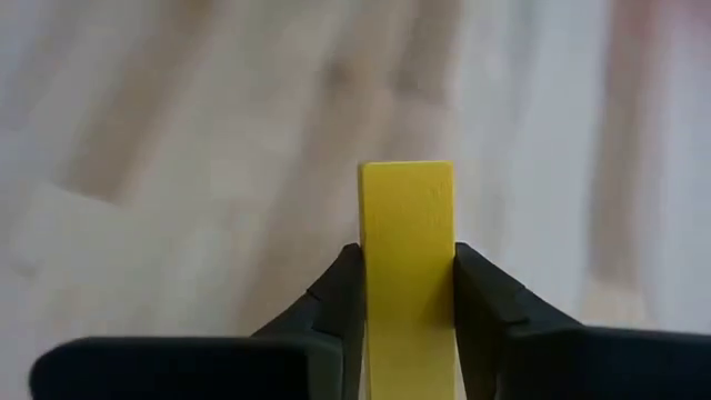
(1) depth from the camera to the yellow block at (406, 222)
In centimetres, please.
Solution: I'd say 9.7 centimetres.
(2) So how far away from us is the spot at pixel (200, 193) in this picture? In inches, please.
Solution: It's 8.1 inches away.
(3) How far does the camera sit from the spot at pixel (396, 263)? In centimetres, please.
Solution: Its depth is about 9.7 centimetres.
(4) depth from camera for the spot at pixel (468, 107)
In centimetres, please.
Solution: About 22.2 centimetres.
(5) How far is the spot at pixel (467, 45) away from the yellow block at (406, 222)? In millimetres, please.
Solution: Close to 185 millimetres.
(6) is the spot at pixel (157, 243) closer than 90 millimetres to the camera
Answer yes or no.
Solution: no
